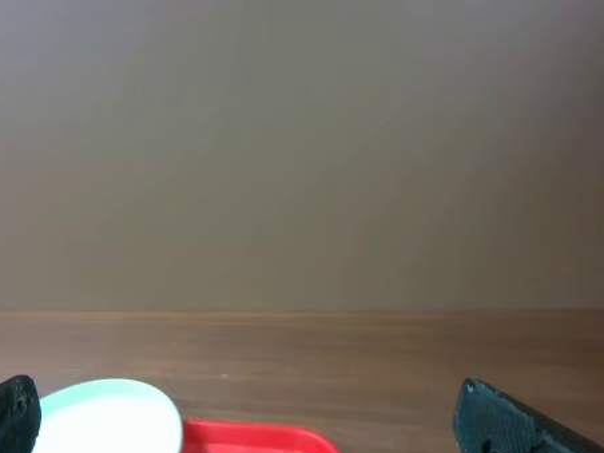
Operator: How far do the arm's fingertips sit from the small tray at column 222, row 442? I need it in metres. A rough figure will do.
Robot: Close to 0.34m.
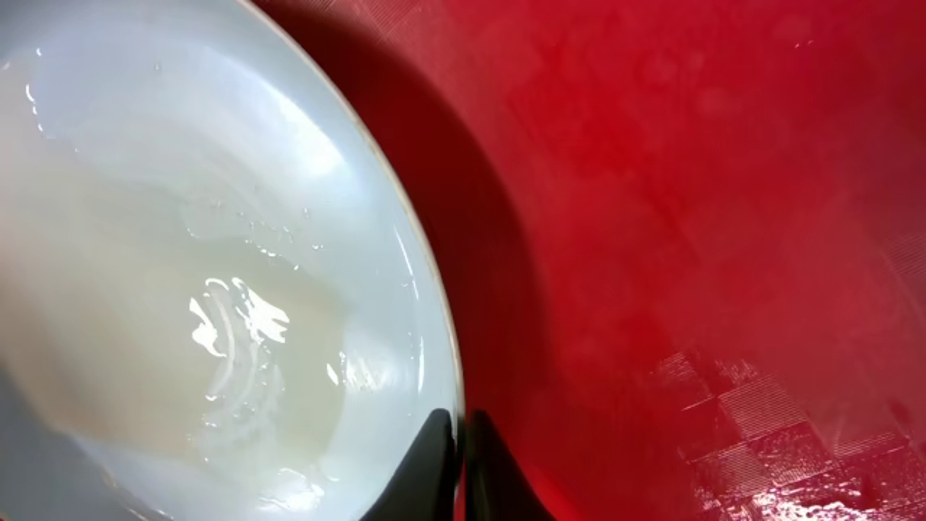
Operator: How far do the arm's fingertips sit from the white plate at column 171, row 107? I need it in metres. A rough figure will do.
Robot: Close to 0.10m.
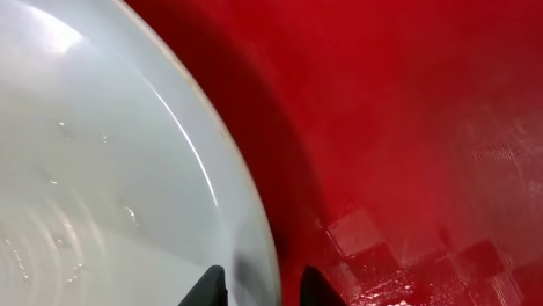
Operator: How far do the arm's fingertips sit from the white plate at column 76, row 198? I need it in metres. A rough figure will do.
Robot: Close to 0.06m.
